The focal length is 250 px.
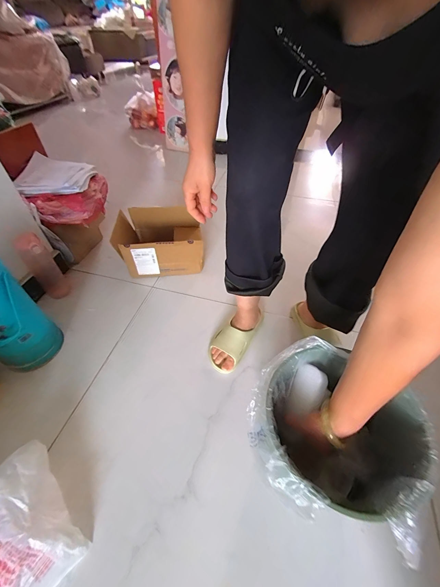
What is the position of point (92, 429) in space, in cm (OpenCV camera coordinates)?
(-29.8, 31.8, 59.2)

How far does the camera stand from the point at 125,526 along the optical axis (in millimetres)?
475

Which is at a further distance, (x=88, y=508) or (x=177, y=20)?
(x=88, y=508)

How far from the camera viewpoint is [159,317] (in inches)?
32.64

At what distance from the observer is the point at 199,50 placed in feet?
1.082

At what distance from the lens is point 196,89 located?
14.16 inches

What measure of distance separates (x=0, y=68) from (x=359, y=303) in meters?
2.653

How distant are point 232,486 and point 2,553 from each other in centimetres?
41.6

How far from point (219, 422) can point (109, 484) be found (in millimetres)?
257

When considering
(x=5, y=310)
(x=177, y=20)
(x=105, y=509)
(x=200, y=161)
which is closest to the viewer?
(x=177, y=20)

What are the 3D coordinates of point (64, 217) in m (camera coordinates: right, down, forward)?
(-0.480, -0.233, 0.782)

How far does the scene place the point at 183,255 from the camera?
86.7 cm

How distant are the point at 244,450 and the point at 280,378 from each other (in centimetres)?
31.9

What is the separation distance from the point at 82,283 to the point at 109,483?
0.637m

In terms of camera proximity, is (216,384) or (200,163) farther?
(216,384)

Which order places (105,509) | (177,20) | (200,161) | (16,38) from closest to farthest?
(177,20) → (200,161) → (105,509) → (16,38)

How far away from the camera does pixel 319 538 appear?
1.694 ft

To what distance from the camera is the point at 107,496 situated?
0.500 m

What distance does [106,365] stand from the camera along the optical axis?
2.312ft

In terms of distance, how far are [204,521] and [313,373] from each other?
394 mm

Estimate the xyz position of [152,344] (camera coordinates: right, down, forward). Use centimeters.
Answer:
(-20.3, 15.4, 76.0)

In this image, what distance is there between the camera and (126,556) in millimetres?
460
